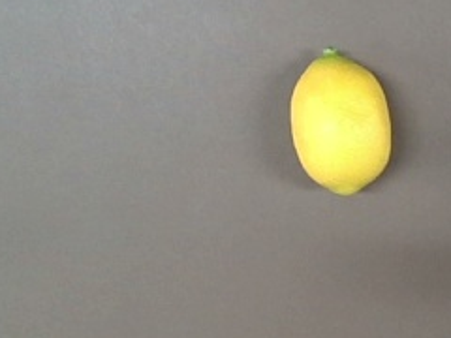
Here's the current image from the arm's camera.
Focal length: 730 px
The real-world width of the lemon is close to 0.062 metres.
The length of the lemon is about 0.092 metres.
